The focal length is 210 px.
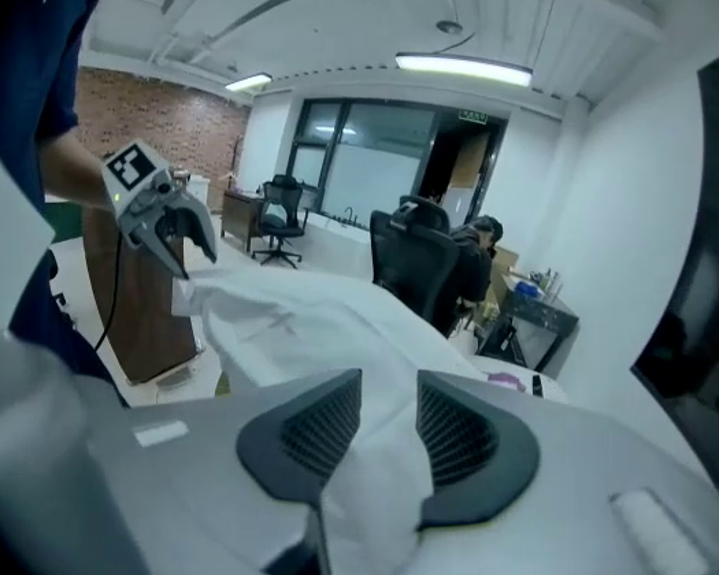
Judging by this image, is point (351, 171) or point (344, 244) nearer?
point (344, 244)

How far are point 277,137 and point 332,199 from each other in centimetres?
163.1

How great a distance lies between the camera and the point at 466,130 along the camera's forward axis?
208.7 centimetres

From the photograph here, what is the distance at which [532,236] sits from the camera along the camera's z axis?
1.656 metres

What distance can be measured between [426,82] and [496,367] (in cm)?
311.0

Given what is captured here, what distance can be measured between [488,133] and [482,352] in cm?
271.2

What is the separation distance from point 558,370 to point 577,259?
815 mm

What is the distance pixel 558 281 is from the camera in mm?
1181

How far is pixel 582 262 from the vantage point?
3.026 ft

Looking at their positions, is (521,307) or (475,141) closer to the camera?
(521,307)

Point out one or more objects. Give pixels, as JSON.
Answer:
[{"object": "cloth", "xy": [363, 475]}]

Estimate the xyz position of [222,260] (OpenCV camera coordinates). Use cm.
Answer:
(-166.8, -29.7, 232.8)

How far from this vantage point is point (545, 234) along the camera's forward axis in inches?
59.40

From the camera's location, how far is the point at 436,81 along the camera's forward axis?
1.719 m

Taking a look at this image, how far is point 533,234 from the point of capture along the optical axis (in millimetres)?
1632

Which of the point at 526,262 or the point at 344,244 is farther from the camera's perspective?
the point at 344,244

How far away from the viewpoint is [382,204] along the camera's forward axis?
9.649 feet

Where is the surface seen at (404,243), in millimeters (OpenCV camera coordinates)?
(199, -198, 887)
